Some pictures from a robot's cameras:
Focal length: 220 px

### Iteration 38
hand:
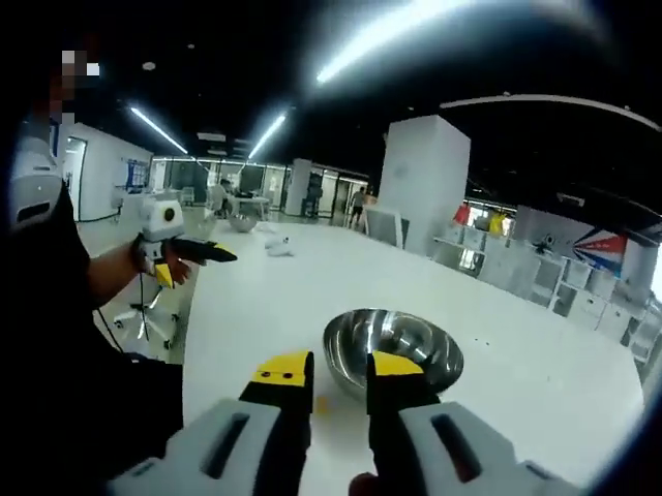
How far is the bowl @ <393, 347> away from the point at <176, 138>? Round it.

7.8 m.


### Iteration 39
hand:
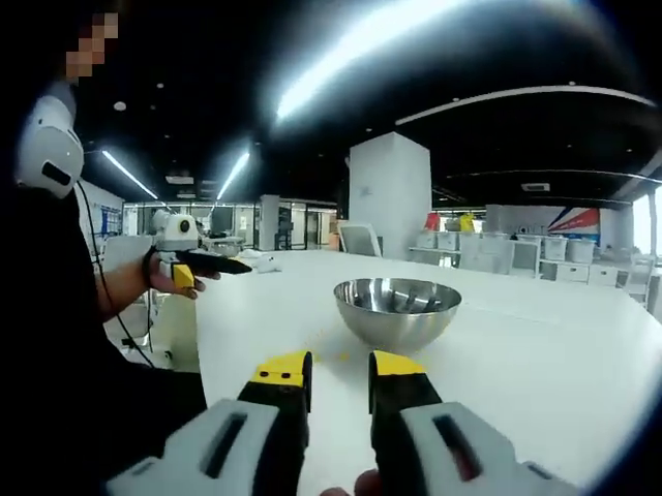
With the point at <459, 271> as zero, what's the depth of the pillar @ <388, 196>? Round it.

2.2 m.

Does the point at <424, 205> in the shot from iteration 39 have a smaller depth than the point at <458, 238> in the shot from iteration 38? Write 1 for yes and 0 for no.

0

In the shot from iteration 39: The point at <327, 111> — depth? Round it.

2.8 m.


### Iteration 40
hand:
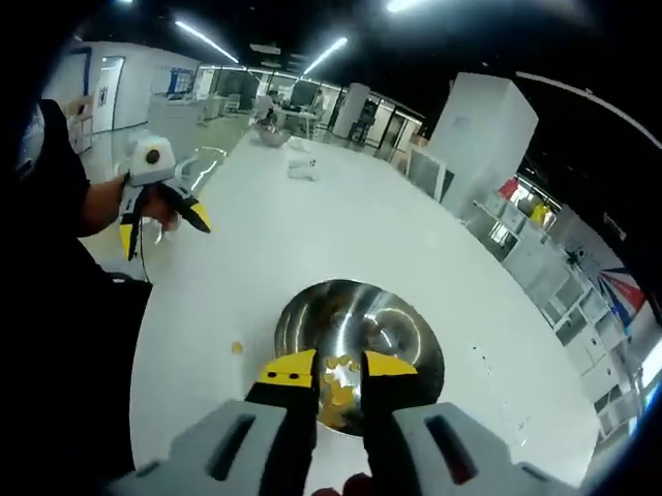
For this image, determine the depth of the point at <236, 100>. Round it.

5.0 m.


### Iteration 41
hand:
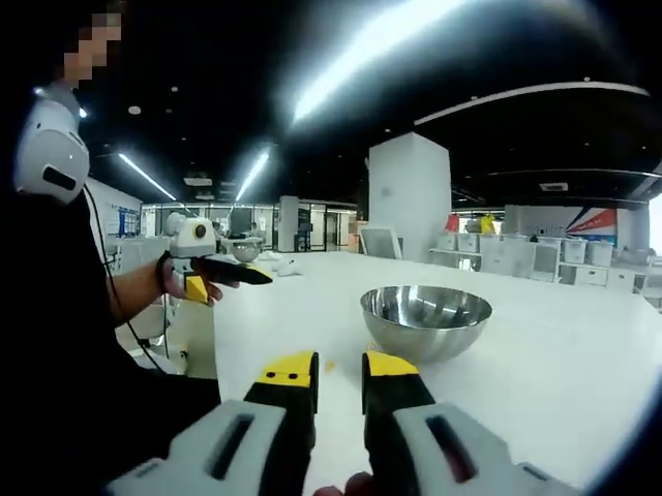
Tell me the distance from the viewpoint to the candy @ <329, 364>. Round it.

0.3 m.

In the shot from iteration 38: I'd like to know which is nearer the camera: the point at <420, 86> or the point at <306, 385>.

The point at <306, 385>.

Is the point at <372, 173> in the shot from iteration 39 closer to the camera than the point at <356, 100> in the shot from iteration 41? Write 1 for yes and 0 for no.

0


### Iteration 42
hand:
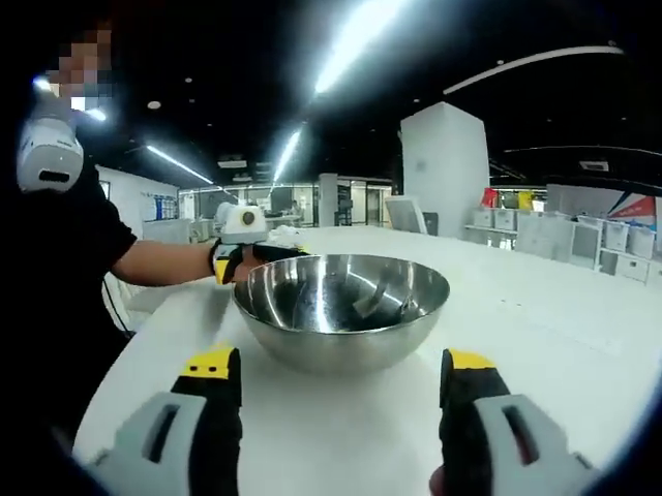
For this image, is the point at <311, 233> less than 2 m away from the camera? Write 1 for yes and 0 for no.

1


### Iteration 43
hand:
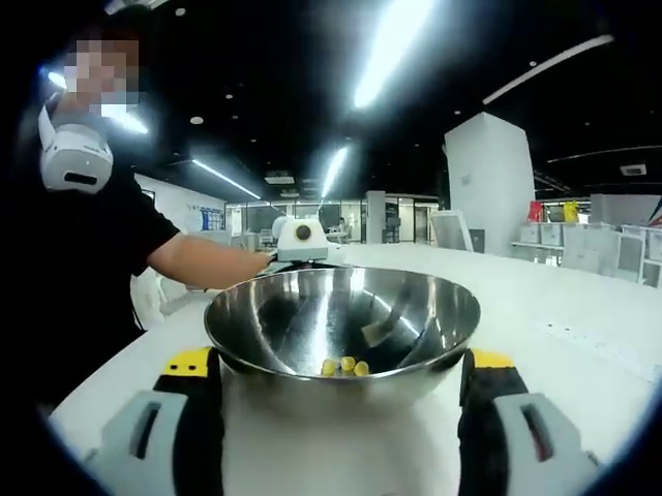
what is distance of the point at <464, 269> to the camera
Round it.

0.7 m.

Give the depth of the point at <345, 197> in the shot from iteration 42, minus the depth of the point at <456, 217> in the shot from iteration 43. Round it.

5.2 m.

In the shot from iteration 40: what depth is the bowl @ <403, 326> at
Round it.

0.3 m.

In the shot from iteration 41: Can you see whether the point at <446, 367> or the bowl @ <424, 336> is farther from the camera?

The point at <446, 367>.

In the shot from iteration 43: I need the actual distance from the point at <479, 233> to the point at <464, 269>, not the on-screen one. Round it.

2.3 m.

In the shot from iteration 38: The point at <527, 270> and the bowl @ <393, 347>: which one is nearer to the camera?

The bowl @ <393, 347>.

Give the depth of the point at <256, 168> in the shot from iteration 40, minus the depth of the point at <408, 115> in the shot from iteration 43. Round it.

-2.2 m.

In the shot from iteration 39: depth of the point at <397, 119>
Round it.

3.0 m.

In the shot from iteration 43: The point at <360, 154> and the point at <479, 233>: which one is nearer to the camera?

The point at <479, 233>.

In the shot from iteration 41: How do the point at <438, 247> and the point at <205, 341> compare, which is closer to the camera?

The point at <205, 341>.

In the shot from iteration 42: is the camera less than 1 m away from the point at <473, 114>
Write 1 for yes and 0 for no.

0

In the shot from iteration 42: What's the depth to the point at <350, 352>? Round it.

0.1 m.

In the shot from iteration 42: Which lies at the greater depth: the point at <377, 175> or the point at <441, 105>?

The point at <377, 175>.

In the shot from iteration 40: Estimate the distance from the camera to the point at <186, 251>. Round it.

0.3 m.

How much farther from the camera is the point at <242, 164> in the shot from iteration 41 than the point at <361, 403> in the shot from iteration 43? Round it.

4.7 m.

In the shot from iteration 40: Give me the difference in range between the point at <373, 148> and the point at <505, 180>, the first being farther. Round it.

3.5 m.

